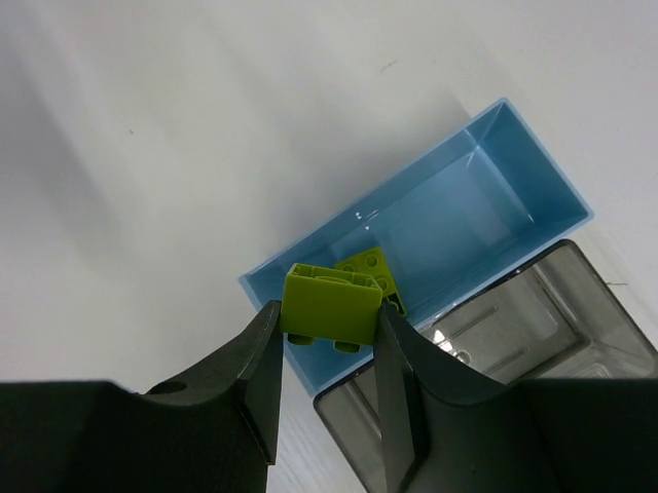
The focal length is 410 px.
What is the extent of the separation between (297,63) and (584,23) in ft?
0.642

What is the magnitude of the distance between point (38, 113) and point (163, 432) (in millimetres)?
385

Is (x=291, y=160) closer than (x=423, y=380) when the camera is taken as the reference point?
No

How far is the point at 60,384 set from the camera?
34mm

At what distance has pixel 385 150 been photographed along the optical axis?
0.282m

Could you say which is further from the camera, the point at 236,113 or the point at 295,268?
the point at 236,113

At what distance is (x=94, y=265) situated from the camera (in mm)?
313

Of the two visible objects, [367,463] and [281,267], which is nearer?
[281,267]

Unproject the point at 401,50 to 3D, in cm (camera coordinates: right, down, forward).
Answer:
(4.6, -14.1, 28.3)

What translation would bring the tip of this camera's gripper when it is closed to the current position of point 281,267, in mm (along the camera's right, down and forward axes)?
(-31, -12, 97)

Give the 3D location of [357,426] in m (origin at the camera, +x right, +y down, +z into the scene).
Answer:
(0.014, 0.120, 0.276)

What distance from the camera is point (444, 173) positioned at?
0.271 m

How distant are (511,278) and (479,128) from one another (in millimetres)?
97

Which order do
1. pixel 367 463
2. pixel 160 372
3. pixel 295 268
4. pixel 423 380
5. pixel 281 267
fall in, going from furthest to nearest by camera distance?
pixel 160 372, pixel 367 463, pixel 281 267, pixel 295 268, pixel 423 380

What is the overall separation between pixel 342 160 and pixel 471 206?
3.68 inches

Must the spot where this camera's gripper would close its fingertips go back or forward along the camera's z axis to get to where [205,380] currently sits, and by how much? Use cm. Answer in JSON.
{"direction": "back", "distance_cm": 7.0}

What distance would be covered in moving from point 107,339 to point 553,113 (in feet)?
1.181

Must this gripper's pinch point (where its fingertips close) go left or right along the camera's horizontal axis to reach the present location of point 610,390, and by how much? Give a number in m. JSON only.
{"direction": "right", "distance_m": 0.026}

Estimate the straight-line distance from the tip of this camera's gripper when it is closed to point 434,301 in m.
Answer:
0.114

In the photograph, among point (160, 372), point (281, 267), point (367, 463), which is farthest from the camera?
point (160, 372)

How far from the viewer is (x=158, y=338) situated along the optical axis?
302mm

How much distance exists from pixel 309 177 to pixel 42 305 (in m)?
0.238

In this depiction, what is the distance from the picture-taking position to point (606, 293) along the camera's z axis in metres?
0.198

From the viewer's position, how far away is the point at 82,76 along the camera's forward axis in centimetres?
32.3

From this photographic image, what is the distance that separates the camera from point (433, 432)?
0.202 ft

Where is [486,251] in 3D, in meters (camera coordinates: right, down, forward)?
(0.098, 0.000, 0.264)

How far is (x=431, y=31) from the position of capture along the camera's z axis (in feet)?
0.920
